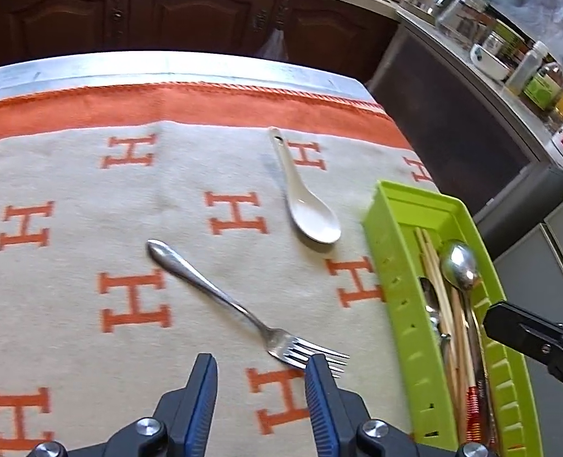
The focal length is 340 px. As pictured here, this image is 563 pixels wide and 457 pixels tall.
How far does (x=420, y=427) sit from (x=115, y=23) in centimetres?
93.2

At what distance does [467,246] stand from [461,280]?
44 mm

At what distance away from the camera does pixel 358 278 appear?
27.4 centimetres

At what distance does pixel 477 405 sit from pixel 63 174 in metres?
0.399

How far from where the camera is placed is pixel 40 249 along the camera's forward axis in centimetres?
20.1

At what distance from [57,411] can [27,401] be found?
2.2cm

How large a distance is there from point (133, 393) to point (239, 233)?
0.143 m

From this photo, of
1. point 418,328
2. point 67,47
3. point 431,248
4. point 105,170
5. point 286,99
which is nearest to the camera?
point 418,328

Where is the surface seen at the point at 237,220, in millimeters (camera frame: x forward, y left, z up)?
(270, 35, 6)

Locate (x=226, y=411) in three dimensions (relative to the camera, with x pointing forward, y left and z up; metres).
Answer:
(0.179, 0.032, -0.109)

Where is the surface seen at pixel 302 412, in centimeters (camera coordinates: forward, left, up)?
(19.3, -1.5, -11.6)

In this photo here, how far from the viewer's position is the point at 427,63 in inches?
30.36

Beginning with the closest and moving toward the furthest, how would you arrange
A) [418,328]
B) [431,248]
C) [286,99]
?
[418,328], [431,248], [286,99]

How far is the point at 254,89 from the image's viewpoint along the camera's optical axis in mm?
413

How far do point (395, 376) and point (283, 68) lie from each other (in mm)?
451

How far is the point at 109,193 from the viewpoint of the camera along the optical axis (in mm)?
249

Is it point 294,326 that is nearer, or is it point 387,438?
point 387,438

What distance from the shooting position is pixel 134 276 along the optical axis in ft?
0.703

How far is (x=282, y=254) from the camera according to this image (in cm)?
26.4

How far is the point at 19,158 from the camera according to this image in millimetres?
242

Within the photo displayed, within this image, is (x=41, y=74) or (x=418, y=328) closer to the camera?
(x=418, y=328)

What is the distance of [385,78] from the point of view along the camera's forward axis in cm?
93.0

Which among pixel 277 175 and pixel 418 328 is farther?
pixel 277 175
